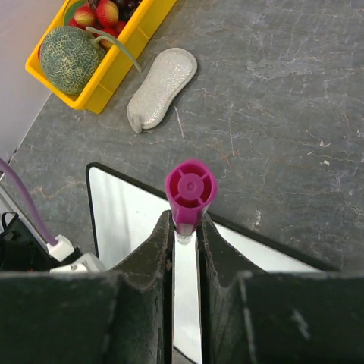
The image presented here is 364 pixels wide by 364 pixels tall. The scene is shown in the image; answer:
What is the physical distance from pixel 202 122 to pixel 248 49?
13.4 cm

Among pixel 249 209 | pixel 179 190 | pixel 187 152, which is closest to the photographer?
pixel 179 190

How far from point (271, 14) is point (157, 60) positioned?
0.654 feet

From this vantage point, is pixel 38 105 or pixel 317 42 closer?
pixel 317 42

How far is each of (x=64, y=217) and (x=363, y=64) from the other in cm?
53.1

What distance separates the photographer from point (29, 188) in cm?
63.3

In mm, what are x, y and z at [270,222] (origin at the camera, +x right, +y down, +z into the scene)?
(111, 51, 369)

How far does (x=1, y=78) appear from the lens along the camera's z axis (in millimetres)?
677

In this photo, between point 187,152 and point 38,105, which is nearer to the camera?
point 187,152

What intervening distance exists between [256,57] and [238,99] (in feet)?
0.24

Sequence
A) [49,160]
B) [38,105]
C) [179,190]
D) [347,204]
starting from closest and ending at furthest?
[179,190] → [347,204] → [49,160] → [38,105]

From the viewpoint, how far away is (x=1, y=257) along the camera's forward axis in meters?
0.49

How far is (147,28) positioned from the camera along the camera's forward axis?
0.55 meters

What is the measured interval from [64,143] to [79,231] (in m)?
0.20

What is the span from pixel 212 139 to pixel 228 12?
231mm

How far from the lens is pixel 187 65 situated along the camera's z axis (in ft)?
1.60

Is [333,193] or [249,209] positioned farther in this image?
[249,209]

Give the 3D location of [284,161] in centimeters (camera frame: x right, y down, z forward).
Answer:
(13.3, -2.6, 38.1)

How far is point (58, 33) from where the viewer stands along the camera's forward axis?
1.657ft

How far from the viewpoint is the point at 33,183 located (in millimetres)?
631

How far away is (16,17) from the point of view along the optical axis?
2.100 feet

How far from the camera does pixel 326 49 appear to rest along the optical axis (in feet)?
1.29

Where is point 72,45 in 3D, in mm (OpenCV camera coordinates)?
(-185, -230, 502)
